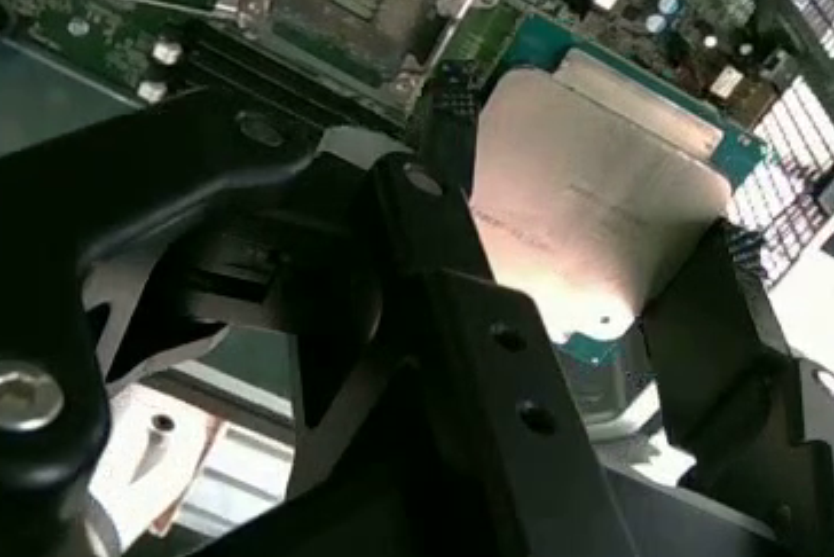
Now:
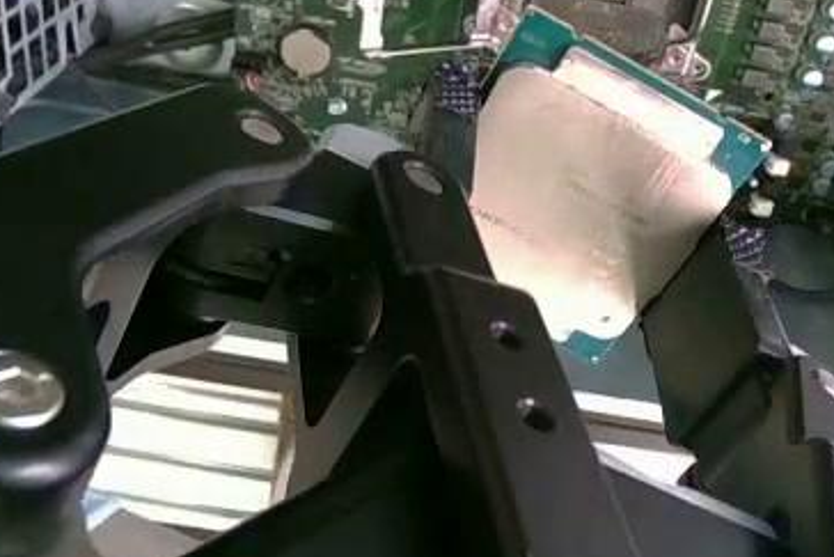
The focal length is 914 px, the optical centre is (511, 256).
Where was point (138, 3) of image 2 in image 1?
out of view
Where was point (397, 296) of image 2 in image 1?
on the gripper
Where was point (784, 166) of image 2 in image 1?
hidden
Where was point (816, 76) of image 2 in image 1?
hidden
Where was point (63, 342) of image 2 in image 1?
on the gripper
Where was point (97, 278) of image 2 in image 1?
on the gripper
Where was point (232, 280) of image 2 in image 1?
on the gripper
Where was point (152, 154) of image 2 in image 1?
on the gripper
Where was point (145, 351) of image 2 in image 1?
on the gripper
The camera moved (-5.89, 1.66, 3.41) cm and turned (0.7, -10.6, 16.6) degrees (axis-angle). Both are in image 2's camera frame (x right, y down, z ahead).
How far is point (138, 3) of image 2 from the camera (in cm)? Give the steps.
Same point in image 1: out of view, so can't triangulate
Depth by eye ≈ 38.3 cm
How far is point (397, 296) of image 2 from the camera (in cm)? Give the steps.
Same point in image 1: it moves with the camera, so can't triangulate
Depth by eye ≈ 9.4 cm
